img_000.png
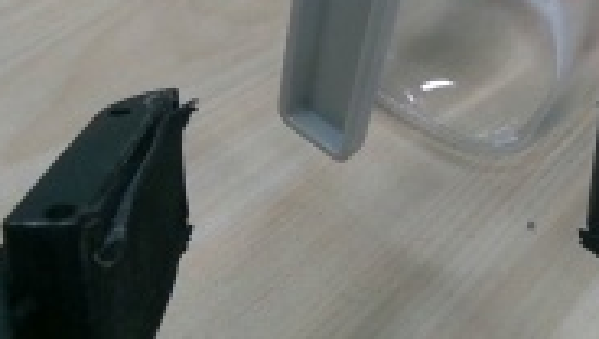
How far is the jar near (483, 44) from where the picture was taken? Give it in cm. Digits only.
22.3
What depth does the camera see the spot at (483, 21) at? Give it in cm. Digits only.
23.0
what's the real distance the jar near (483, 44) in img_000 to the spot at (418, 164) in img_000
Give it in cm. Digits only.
5.6
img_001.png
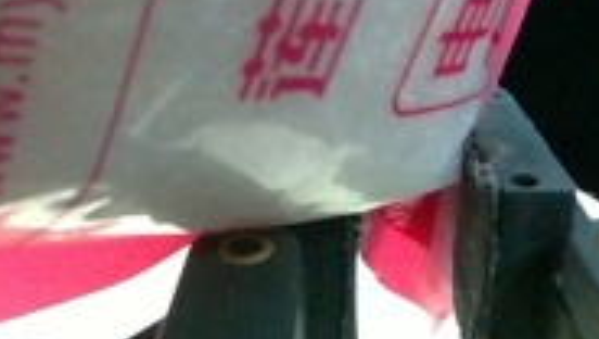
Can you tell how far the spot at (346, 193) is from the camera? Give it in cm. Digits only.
7.6
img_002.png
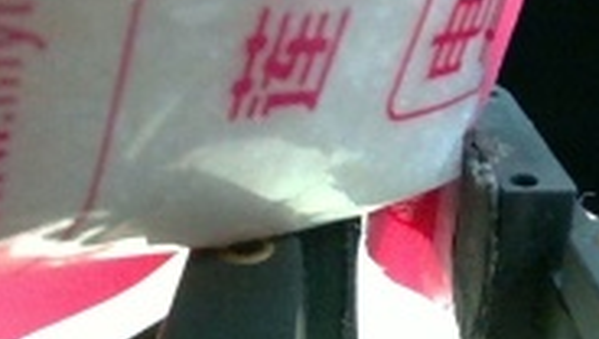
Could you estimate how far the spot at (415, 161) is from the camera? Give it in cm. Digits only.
7.6
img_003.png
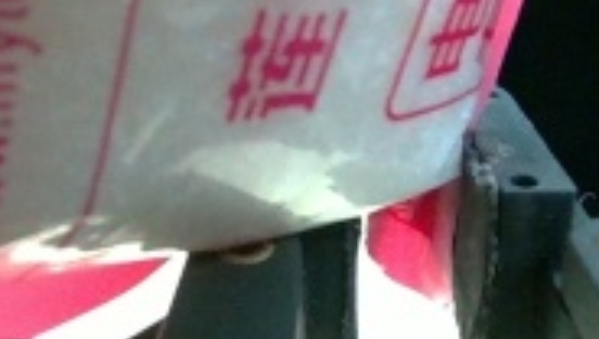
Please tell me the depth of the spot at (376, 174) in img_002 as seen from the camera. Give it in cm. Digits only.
7.4
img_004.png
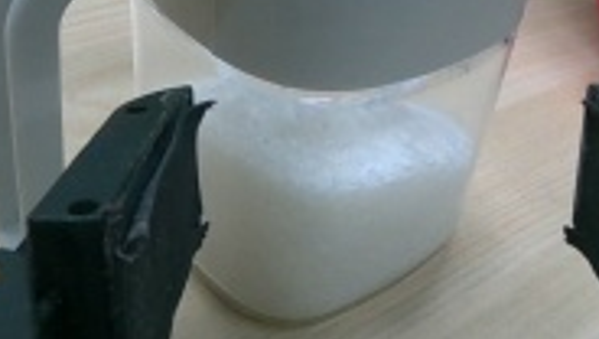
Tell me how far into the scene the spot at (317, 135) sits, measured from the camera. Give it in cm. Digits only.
13.3
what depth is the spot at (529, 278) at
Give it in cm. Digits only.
18.4
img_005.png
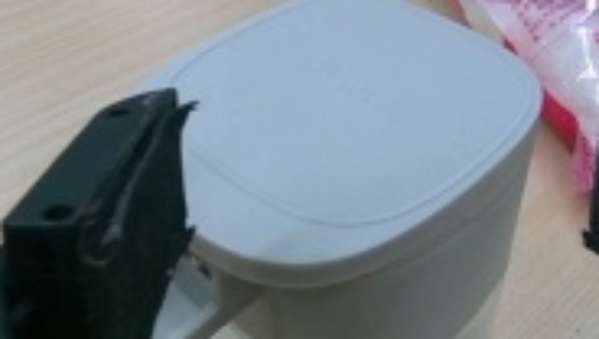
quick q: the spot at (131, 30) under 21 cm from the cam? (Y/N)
N
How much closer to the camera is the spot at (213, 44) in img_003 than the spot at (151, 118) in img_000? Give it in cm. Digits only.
3.5
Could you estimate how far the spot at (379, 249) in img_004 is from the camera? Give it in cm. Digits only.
16.0
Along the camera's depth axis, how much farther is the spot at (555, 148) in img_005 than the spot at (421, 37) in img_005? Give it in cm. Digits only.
13.9
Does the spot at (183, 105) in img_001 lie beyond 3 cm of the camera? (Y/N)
Y
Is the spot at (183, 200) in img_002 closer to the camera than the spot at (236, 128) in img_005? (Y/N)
Y
